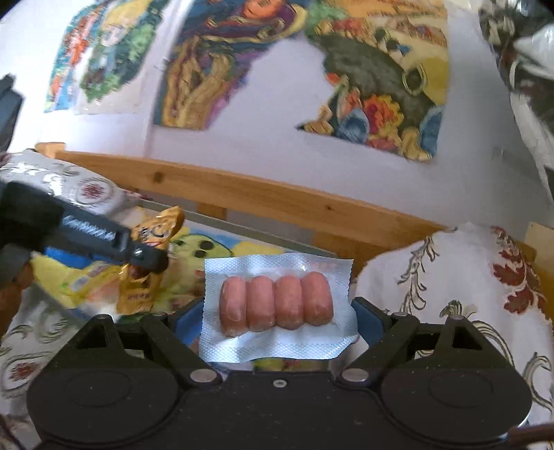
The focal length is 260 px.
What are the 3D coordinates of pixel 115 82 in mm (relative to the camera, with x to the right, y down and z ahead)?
(-381, -362, 429)

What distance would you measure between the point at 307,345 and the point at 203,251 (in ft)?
0.910

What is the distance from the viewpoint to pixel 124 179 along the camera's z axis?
0.410 meters

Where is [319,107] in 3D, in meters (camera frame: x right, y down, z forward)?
(0.065, -0.216, 0.386)

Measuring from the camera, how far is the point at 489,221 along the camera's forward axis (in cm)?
36.8

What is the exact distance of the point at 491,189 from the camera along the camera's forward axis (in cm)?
35.3

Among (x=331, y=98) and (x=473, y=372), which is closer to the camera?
(x=473, y=372)

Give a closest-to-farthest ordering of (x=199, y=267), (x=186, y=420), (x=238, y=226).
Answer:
(x=186, y=420) → (x=199, y=267) → (x=238, y=226)

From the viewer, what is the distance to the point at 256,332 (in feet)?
0.395

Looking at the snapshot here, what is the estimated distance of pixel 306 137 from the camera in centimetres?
40.4

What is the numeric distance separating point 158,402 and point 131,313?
0.624 ft

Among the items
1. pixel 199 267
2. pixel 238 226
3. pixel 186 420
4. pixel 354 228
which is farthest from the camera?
pixel 238 226

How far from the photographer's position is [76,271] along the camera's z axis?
0.254m

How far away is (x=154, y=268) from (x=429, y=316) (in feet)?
0.782

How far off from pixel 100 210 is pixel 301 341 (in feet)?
1.233

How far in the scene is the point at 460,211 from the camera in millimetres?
379

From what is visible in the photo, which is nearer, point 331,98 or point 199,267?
point 199,267

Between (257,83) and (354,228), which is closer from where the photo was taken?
(354,228)

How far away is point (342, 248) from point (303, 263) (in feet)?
0.794

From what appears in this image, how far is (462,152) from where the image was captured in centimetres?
35.2

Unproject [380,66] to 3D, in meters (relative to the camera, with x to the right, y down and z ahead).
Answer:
(0.168, -0.288, 0.340)

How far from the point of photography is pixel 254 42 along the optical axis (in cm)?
36.7

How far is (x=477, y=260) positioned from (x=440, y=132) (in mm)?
264
